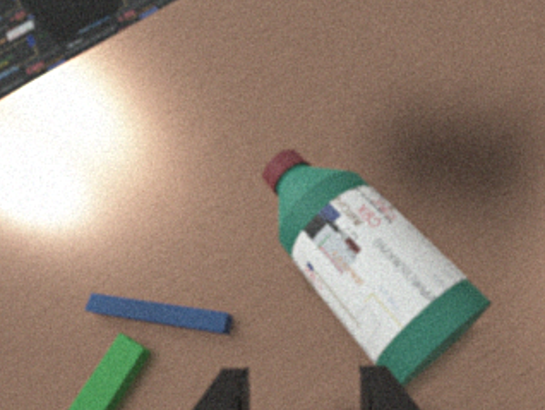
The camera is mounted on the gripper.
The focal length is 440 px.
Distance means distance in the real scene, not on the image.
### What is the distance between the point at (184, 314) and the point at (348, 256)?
122 millimeters

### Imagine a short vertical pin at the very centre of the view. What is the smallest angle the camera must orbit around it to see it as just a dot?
31 deg

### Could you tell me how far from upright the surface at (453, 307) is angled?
72 deg

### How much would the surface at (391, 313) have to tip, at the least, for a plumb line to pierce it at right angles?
24 deg

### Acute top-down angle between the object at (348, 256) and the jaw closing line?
54 deg

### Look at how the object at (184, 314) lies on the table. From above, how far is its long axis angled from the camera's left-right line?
12 deg

